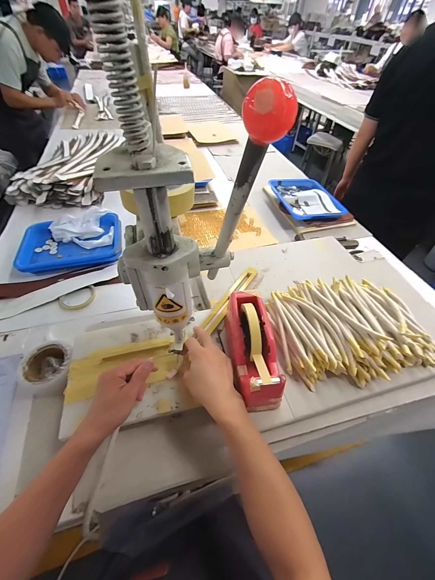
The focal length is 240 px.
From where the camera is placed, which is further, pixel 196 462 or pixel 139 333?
pixel 139 333

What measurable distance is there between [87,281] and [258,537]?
24.95 inches

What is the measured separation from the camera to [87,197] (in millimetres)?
883

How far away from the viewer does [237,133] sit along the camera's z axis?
141.4cm

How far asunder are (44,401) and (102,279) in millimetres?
321

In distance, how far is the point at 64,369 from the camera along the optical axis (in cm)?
46.7

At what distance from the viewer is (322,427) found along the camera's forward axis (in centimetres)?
44.0

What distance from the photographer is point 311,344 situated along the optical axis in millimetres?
450

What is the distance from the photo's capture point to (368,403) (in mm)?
450

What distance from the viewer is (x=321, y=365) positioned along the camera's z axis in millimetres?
439

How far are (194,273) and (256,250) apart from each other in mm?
389

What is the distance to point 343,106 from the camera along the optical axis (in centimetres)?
186.7

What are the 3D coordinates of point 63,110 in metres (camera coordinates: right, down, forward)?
(-0.924, -1.077, 1.431)

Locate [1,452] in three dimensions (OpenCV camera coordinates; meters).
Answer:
(-0.374, 0.281, 0.414)

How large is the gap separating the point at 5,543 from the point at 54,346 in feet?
0.961

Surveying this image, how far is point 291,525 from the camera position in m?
0.307

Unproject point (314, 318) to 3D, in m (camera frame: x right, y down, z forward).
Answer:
(0.198, 0.059, 0.488)

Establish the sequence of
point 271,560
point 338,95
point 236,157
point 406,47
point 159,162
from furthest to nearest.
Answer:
point 338,95, point 236,157, point 406,47, point 271,560, point 159,162

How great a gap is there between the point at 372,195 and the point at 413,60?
39.6cm

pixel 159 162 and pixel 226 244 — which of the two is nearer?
pixel 159 162

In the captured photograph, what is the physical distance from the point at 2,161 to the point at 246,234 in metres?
2.100

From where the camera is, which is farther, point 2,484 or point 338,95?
point 338,95

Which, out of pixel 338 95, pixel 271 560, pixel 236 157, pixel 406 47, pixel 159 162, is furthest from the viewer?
pixel 338 95
